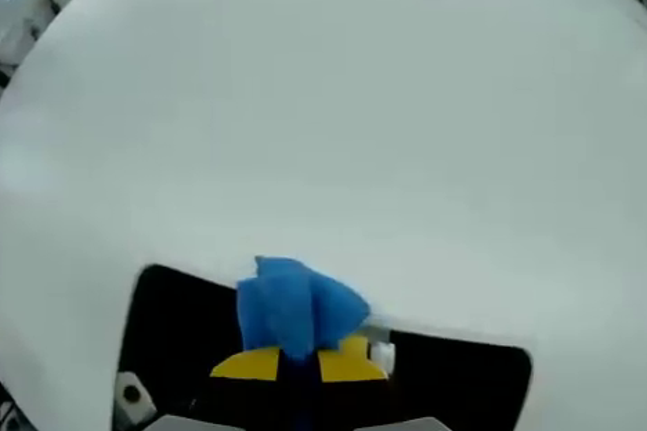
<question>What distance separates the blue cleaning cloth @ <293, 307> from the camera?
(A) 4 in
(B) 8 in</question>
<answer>(A) 4 in</answer>
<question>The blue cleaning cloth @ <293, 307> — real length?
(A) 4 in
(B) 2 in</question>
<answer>(B) 2 in</answer>
